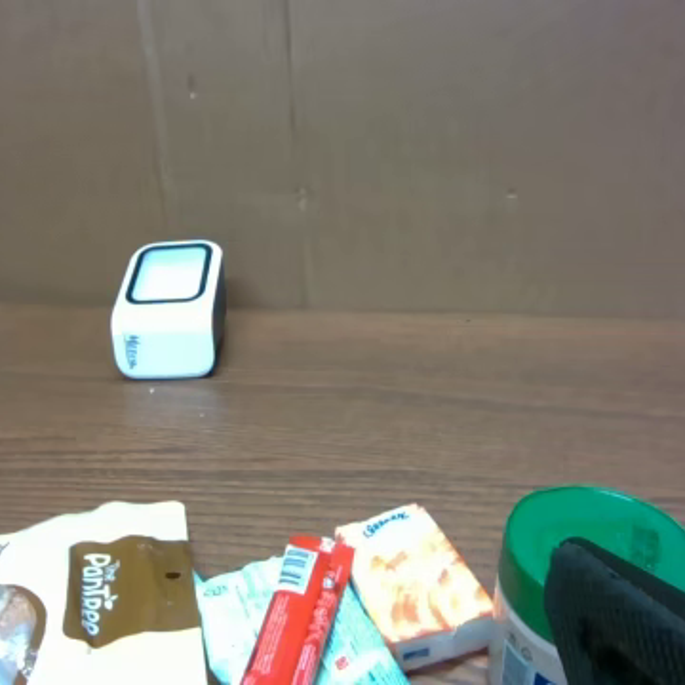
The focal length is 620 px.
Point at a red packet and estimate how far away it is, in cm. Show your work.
Pixel: (316, 569)
Edge pixels: (269, 606), (330, 626)
Size in pixels = sqrt((330 - 269)**2 + (626 - 606)**2) = 64 px
Physical size ~ 2.8 cm
Distance = focal length * physical size / size in pixels = 620 * 2.8 / 64 = 27.1 cm
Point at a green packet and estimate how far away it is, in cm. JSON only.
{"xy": [234, 596], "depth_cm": 29.4}
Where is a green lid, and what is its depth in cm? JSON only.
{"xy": [598, 514], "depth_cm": 23.1}
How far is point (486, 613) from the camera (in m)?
0.269
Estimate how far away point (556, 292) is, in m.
0.573
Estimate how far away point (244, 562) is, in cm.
34.1
